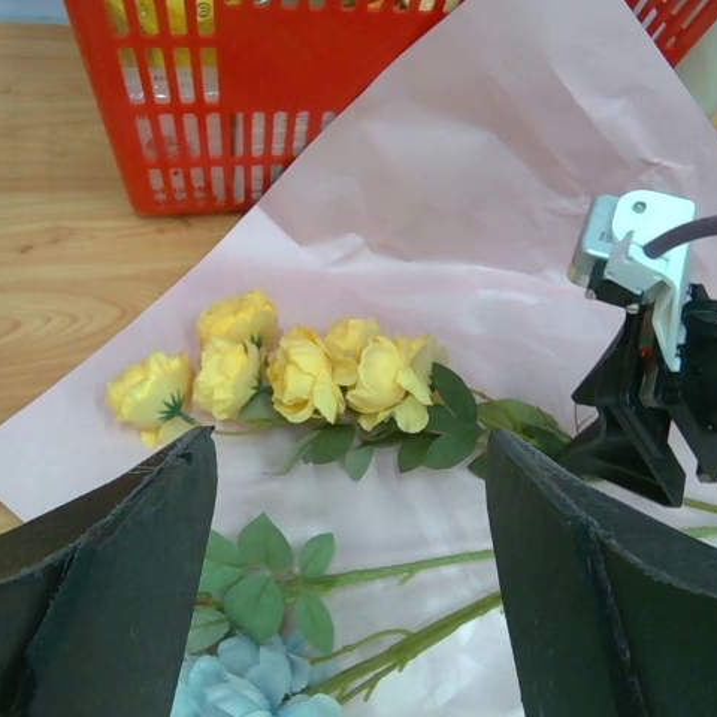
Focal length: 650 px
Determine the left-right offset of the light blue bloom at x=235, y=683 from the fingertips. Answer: 5.3 centimeters left
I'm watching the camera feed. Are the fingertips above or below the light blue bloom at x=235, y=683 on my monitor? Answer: above
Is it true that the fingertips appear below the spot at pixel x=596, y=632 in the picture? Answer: no
